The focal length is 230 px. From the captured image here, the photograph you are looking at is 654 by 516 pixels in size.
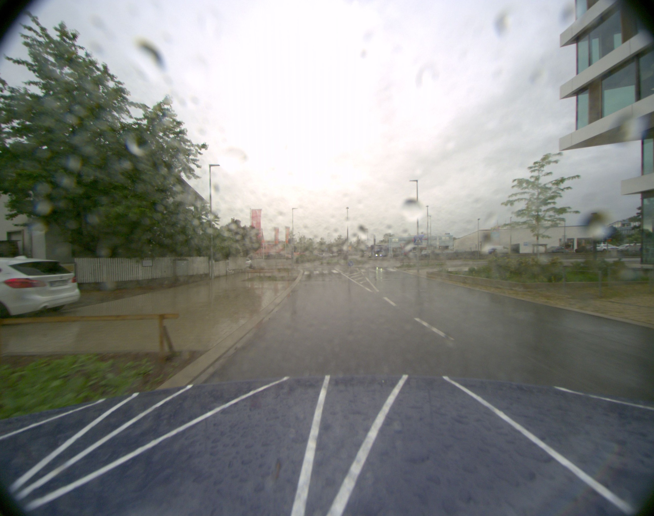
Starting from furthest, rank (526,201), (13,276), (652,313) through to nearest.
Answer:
(526,201)
(652,313)
(13,276)

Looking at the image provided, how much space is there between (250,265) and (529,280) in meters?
32.0

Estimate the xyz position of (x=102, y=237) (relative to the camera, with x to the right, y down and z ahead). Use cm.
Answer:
(-1348, -136, 1369)

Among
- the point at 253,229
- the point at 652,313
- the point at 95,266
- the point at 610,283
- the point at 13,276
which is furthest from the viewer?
the point at 253,229

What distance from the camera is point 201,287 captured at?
1541 centimetres

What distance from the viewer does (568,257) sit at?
129ft

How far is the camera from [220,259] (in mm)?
20447

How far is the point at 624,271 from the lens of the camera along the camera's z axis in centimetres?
902

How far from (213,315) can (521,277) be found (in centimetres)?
1305

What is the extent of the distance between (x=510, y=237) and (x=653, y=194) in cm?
5027

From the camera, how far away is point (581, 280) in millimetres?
9390

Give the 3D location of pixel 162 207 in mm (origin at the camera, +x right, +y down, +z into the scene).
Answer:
(-9555, -3048, 13197)

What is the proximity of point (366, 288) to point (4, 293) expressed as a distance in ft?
36.5

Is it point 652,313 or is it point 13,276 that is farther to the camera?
point 652,313

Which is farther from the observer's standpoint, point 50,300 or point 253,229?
point 253,229

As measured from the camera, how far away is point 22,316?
16.9 feet

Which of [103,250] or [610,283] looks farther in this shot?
[103,250]

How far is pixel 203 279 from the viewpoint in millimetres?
15489

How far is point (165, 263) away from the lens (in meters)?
13.2

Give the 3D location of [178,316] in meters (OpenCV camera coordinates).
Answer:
(-4.31, 1.61, 6.59)

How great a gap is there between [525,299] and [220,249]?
66.8 feet

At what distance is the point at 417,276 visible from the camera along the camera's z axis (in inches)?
670

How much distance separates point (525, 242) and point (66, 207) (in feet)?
256
